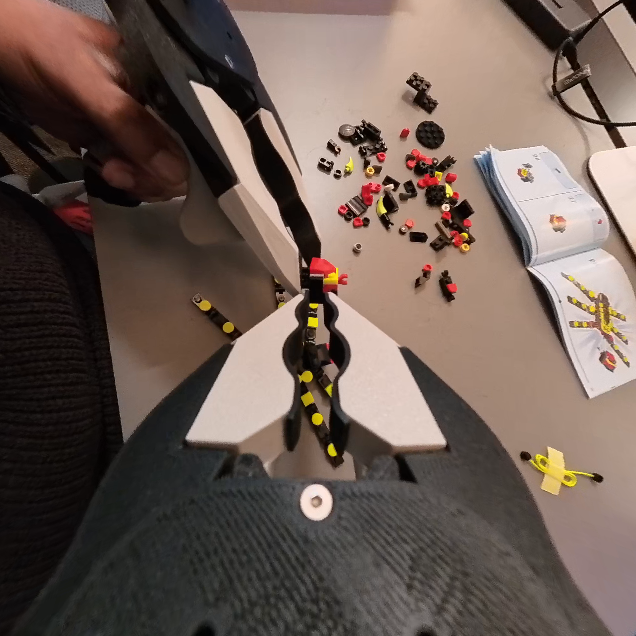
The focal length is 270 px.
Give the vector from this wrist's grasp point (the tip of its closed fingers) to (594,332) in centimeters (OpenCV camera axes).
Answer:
(26.8, 2.9, 10.6)

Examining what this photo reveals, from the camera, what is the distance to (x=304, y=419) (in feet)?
0.656

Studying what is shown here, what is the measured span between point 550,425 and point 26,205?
45.7 cm

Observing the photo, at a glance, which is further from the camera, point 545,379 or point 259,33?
point 259,33

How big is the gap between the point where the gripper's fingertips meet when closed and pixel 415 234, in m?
0.147

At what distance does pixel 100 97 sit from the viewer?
0.379ft

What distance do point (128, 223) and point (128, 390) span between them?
129mm

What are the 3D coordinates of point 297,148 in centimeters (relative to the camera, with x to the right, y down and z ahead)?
(-1.9, -16.1, 25.4)

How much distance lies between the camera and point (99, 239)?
0.204 m

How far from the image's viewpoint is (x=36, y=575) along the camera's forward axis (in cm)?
13.6

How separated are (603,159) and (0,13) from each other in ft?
1.722

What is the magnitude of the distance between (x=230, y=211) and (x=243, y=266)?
97 mm

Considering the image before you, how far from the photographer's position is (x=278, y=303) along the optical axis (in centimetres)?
21.2

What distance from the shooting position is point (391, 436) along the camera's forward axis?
65 mm

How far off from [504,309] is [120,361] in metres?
0.324

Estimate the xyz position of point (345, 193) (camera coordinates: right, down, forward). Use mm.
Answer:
(26, -118, 252)

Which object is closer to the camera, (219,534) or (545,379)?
(219,534)

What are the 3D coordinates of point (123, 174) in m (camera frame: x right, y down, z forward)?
(-0.104, -0.077, 0.143)

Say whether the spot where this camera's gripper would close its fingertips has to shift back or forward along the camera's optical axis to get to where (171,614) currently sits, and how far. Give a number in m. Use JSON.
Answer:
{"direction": "back", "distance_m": 0.115}

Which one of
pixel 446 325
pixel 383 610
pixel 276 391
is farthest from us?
pixel 446 325

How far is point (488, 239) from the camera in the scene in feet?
0.881

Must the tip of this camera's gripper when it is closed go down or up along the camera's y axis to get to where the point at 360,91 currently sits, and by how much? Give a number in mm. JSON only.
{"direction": "up", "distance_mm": 227}

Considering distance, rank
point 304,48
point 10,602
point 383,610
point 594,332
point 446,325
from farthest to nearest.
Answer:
1. point 304,48
2. point 594,332
3. point 446,325
4. point 10,602
5. point 383,610

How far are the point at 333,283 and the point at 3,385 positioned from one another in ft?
0.565

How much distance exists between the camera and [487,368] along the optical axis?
0.773 ft

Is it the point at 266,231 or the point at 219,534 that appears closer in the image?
the point at 219,534

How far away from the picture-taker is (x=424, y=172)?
26.9 centimetres
